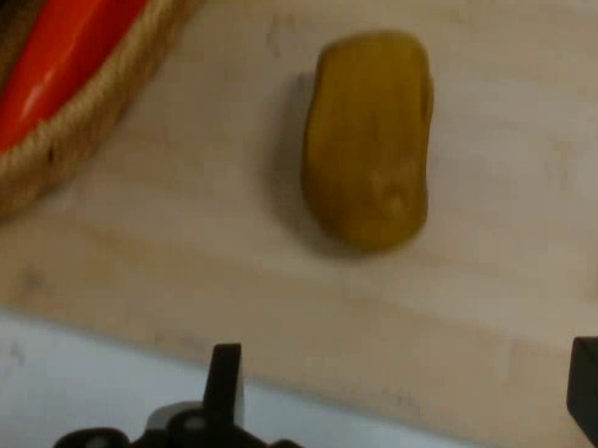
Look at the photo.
1. Is the potato small enough across to fit a 3 cm opening?
A) No B) Yes
A
2. Give an estimate of the overall length of the potato.
A) 9 cm B) 15 cm
A
3. distance from camera to the potato?
A) 57 cm B) 29 cm
B
